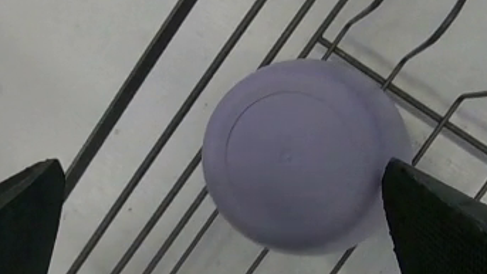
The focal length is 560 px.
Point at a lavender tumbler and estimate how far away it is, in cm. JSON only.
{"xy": [303, 139], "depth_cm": 15.7}
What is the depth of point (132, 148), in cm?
31.4
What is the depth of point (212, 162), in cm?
16.6
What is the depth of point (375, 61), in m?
0.284
